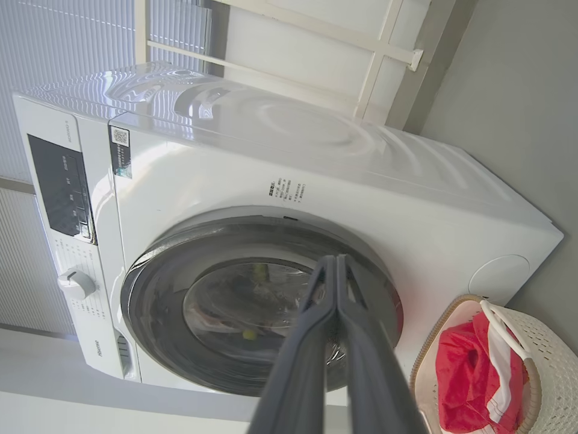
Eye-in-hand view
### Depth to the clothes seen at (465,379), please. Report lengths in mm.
About 409 mm.

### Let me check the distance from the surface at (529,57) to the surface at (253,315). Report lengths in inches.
About 31.6 in.

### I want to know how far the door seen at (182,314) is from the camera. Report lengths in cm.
About 52.3 cm.

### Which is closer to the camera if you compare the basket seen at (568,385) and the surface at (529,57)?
The basket seen at (568,385).

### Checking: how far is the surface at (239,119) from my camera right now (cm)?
About 47.3 cm.

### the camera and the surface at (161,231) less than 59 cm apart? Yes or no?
Yes.

